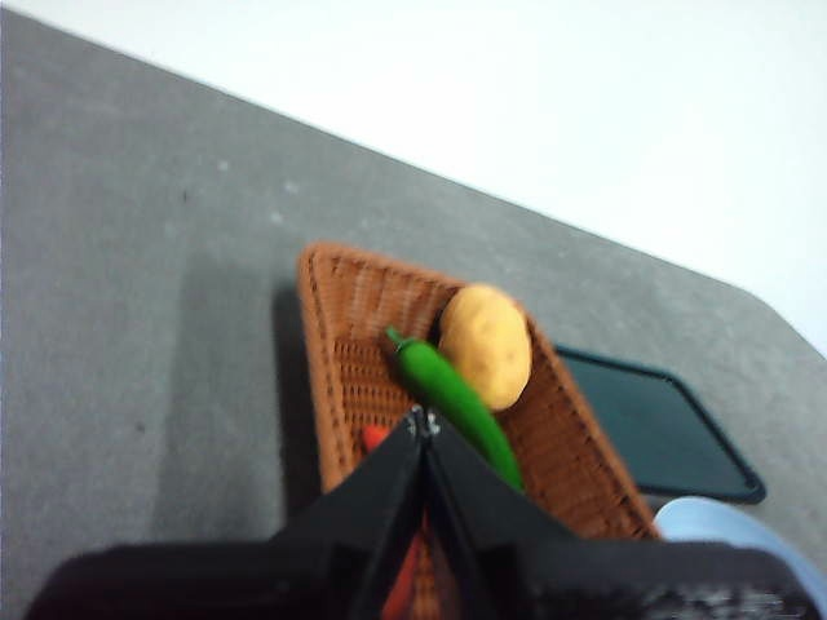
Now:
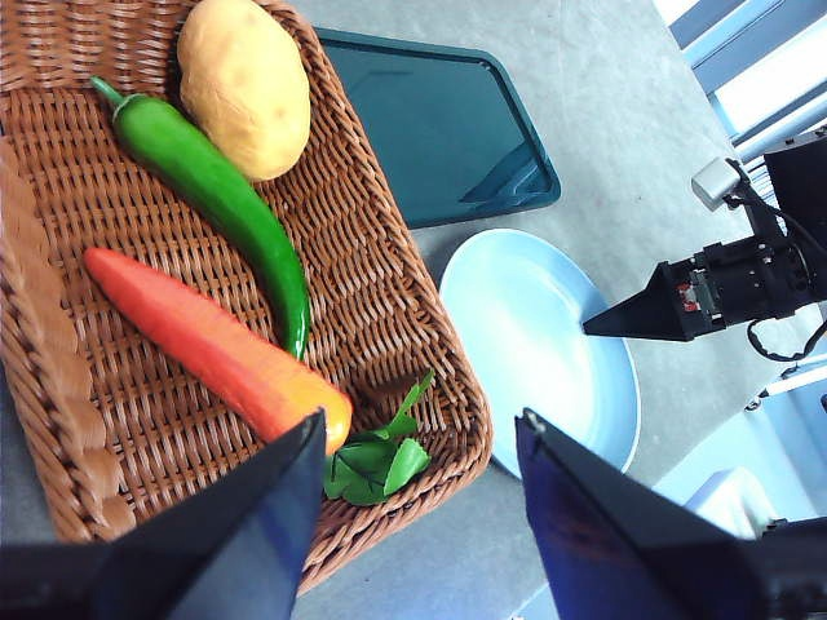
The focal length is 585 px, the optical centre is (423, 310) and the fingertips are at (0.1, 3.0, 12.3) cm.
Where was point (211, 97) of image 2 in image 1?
[462, 341]
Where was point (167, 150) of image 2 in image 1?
[427, 372]
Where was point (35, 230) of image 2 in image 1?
[342, 415]
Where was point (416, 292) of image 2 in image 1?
[627, 508]
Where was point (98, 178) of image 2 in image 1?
[375, 393]
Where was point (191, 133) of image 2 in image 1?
[445, 364]
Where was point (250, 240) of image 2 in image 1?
[479, 441]
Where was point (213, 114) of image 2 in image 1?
[462, 354]
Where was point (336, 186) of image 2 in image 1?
[551, 420]
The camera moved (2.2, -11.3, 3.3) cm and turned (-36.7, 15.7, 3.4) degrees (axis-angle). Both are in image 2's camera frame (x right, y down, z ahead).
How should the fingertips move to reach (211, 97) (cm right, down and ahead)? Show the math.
Match in image 1: (462, 341)
Lens distortion: small
Corrected for the turn = (462, 341) rotated by (36.7, -15.7, -3.4) degrees = (274, -84)
Shift in y = -84 - 97 = -181 px
Pixels from centre = -84 - 310 = -394 px
Depth = (focal length · move down - pixels from centre · move ahead) / shift = (585 · (-11.3) - (-394) · 3.3) / (-181) = (-6610.5 - (-1300.2)) / (-181) = -5310.3 / (-181) = 29.3 cm
Right of the camera = (x - centre x) · depth / focal length = (211 - 423) · 29.3 / 585 = -10.6 cm
Down from the camera = (y - centre y) · depth / focal length = (97 - 310) · 29.3 / 585 = -10.7 cm
Offset = (right, down, depth) - fingertips = (-10.6, -10.7, 29.3) - (0.1, 3.0, 12.3) = (-10.7, -13.7, 17.0) cm
Would the fingertips close on that exact spot? no
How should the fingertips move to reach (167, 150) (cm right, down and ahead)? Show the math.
Match in image 1: (427, 372)
Lens distortion: small
Corrected for the turn = (427, 372) rotated by (36.7, -15.7, -3.4) degrees = (235, -40)
Shift in y = -40 - 150 = -190 px
Pixels from centre = -40 - 310 = -350 px
Depth = (focal length · move down - pixels from centre · move ahead) / shift = (585 · (-11.3) - (-350) · 3.3) / (-190) = (-6610.5 - (-1155)) / (-190) = -5455.5 / (-190) = 28.7 cm
Right of the camera = (x - centre x) · depth / focal length = (167 - 423) · 28.7 / 585 = -12.6 cm
Down from the camera = (y - centre y) · depth / focal length = (150 - 310) · 28.7 / 585 = -7.8 cm
Offset = (right, down, depth) - fingertips = (-12.6, -7.8, 28.7) - (0.1, 3.0, 12.3) = (-12.7, -10.8, 16.4) cm
Would the fingertips close on that exact spot? no
